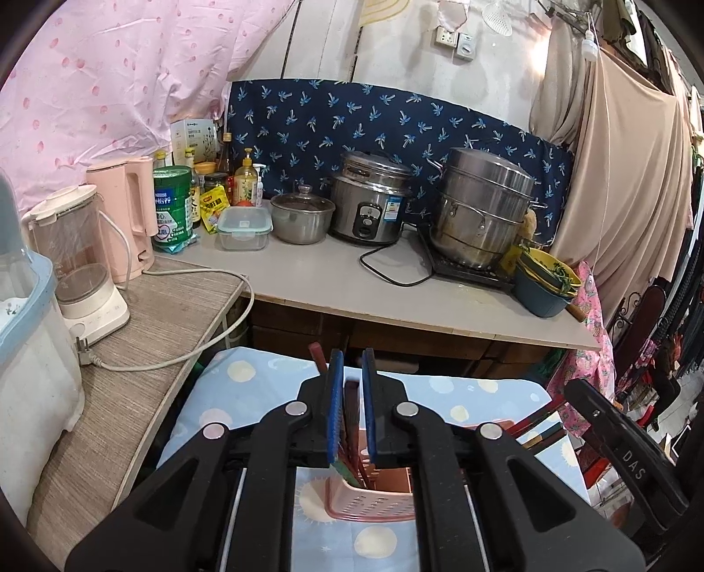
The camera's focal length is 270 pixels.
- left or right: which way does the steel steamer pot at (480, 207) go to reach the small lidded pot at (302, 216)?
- left
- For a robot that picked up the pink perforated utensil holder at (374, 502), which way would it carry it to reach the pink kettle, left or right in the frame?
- left
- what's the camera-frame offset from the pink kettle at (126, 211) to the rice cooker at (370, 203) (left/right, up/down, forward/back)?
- right: 18.5 inches / up: 3.6 inches / forward: 14.6 inches
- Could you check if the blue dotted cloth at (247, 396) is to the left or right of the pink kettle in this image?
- right
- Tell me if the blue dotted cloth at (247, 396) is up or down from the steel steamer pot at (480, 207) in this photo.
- down
